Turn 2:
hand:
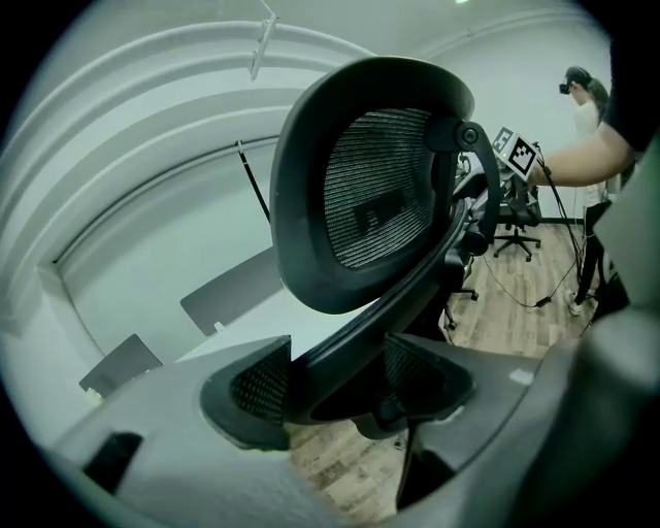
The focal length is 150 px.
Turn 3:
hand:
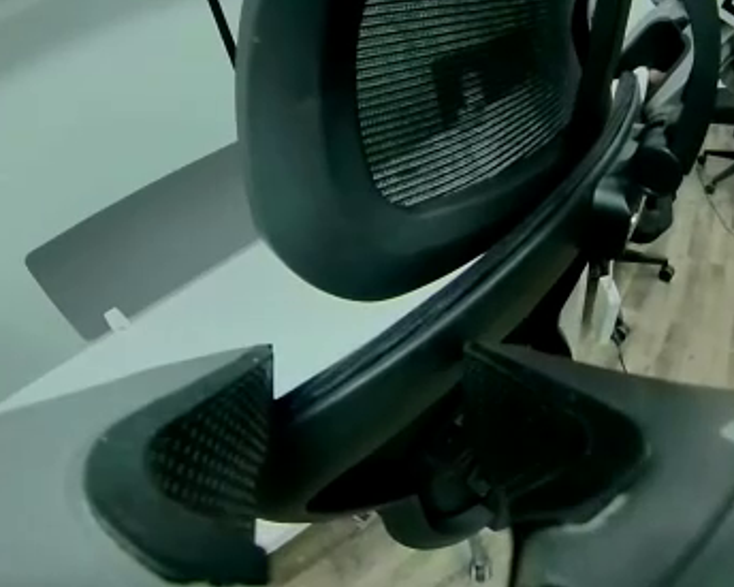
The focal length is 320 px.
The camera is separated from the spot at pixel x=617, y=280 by 44 inches.
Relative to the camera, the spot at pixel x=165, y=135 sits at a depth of 29 inches.
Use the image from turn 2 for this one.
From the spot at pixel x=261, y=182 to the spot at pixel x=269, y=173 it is 4 inches.
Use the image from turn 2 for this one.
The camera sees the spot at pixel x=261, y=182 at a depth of 39 inches.
